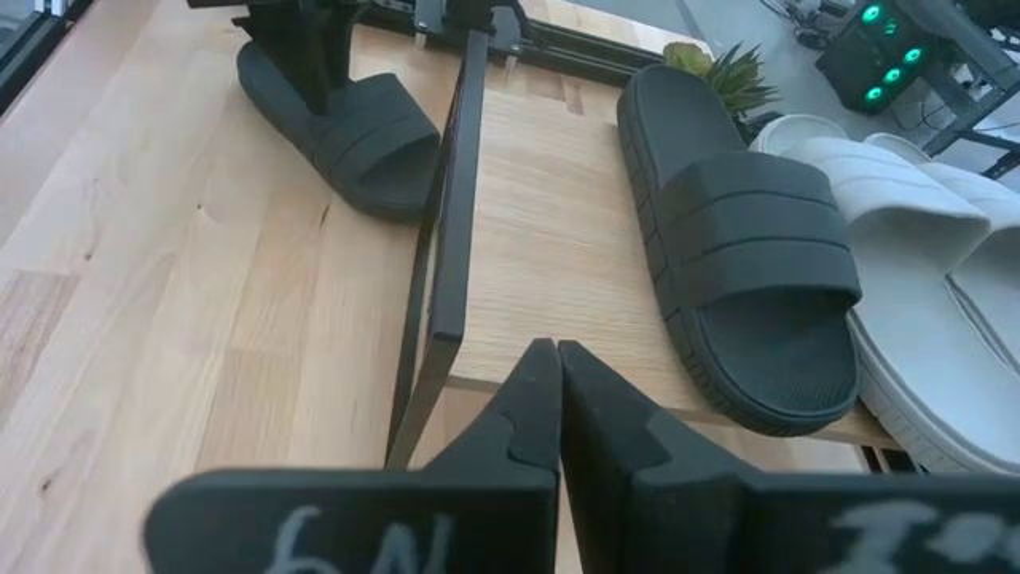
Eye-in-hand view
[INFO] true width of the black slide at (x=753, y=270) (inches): 3.5
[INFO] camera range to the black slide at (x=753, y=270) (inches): 8.6
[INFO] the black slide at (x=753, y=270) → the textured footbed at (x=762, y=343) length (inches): 1.3
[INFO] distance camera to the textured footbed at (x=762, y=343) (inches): 9.0
